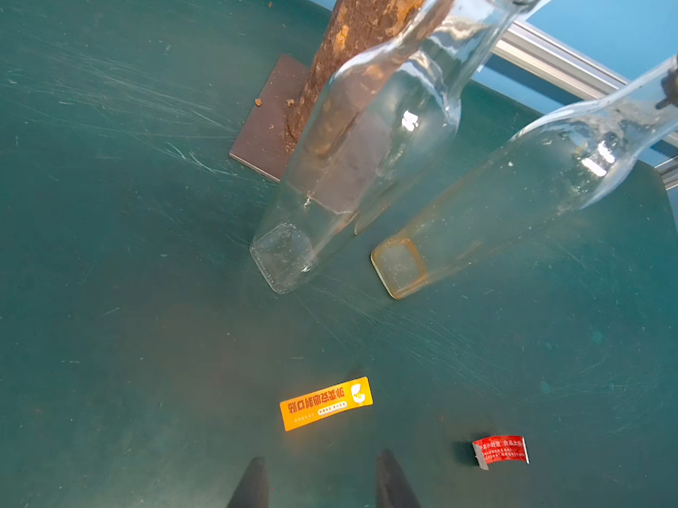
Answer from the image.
Straight-line distance, pixel column 398, row 297 to the orange strip label @ column 326, row 402: 11 centimetres.
The orange strip label @ column 326, row 402 lies at roughly 29 centimetres from the camera.
A straight line from pixel column 473, row 314 to the red label scrap @ column 500, row 451 would be 12 centimetres long.
The camera depth at the red label scrap @ column 500, row 451 is 34 centimetres.
Given pixel column 114, row 41 and pixel column 336, row 66, the farther one from the lens is pixel column 114, row 41.
Along the optical axis, pixel column 473, row 314 is offset behind pixel column 285, row 333 by 9 centimetres.
